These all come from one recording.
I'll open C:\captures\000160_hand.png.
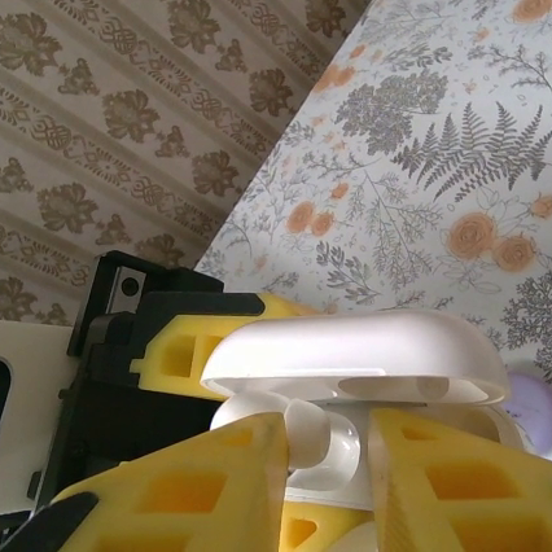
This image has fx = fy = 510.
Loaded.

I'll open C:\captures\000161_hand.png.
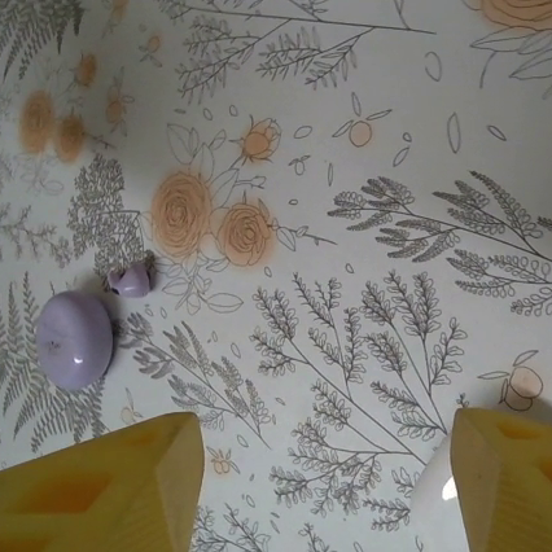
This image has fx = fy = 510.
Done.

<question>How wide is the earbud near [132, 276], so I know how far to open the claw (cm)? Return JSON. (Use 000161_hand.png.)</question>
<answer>{"answer_cm": 1.9}</answer>
